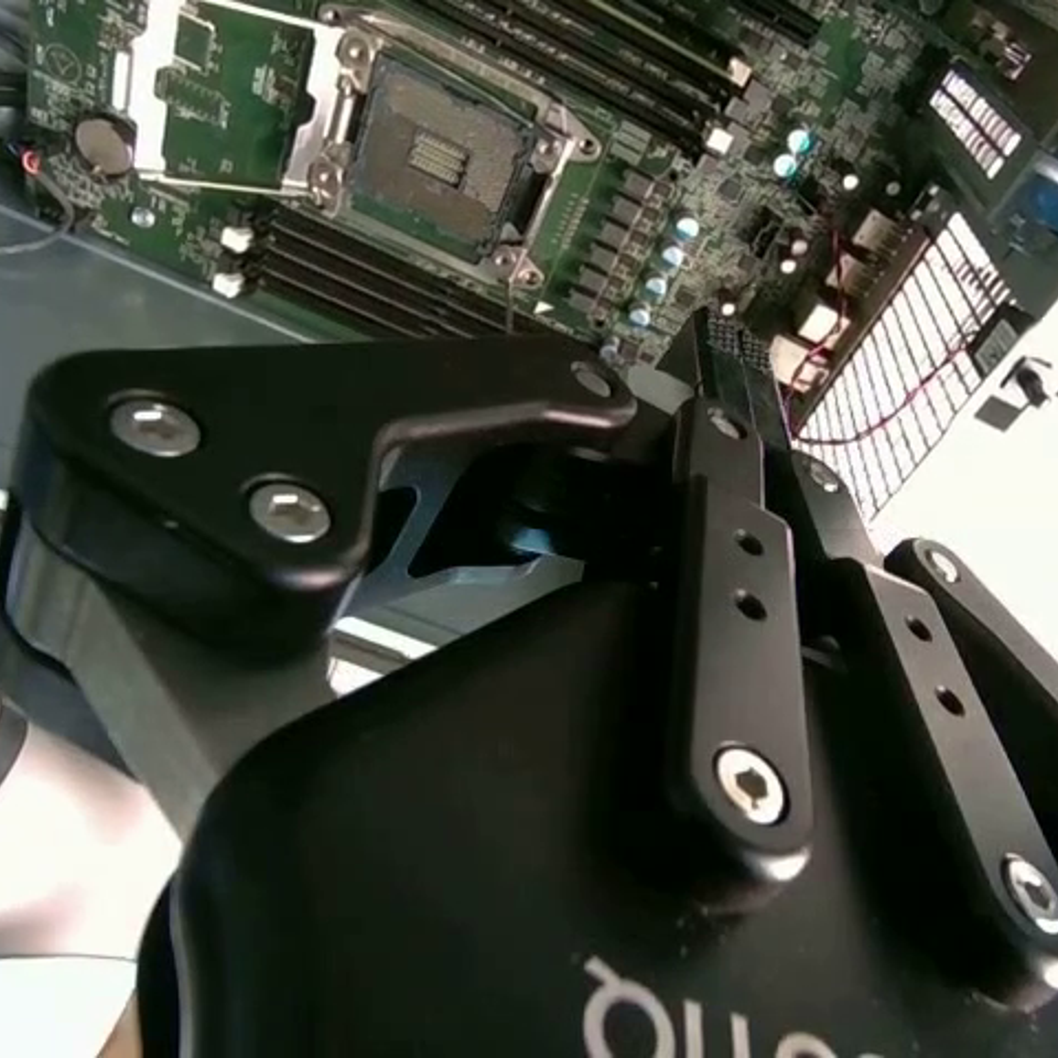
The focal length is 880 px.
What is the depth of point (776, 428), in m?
0.140
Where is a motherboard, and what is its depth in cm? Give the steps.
Pixel: (594, 170)
Edges: (56, 181), (893, 181)
Apparent size = 893 − 56 = 837 px
True size ≈ 31.7 cm
Distance from the camera = focal length × true size ÷ apparent size = 880 × 31.7 ÷ 837 = 33.3 cm
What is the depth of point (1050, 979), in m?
0.067
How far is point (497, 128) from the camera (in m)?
0.310
